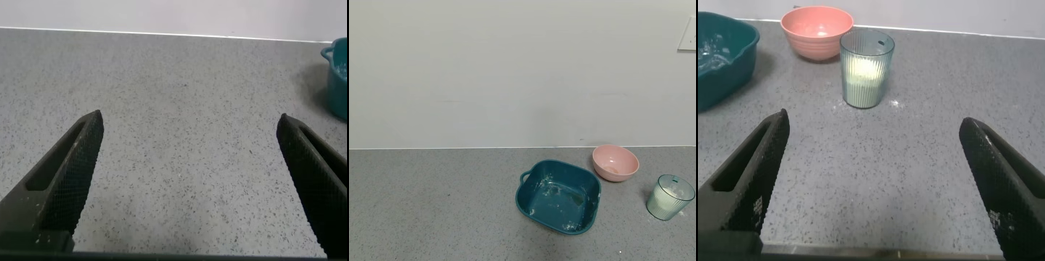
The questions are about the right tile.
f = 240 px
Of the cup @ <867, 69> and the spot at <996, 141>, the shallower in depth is the spot at <996, 141>.
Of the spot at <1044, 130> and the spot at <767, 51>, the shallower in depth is the spot at <1044, 130>.
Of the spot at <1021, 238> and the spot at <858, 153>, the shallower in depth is the spot at <1021, 238>.
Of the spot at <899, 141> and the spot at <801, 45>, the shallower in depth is the spot at <899, 141>.
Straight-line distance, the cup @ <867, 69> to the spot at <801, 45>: 173mm.
